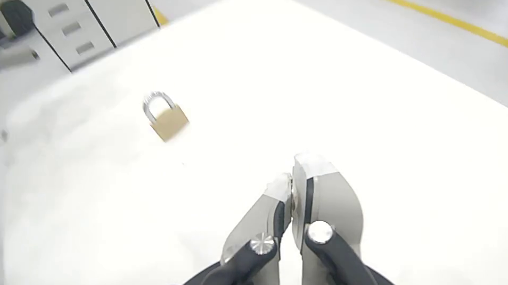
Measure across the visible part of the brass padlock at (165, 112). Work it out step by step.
Physical span: about 4.2 cm
Opposite edges: (151, 124), (175, 104)
Span in the image = sqrt((175 - 151)^2 + (124 - 104)^2) = 31 px
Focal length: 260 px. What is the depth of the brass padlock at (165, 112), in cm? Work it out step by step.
Distance from the camera = focal length * physical span / span in the image = 260 * 4.2 / 31 = 35.2 cm
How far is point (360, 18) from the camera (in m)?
1.910
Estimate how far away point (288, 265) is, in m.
0.229
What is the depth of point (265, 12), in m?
0.520
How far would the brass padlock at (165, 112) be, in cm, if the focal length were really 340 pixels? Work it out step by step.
Distance from the camera = focal length * physical span / span in the image = 340 * 4.2 / 31 = 46.1 cm
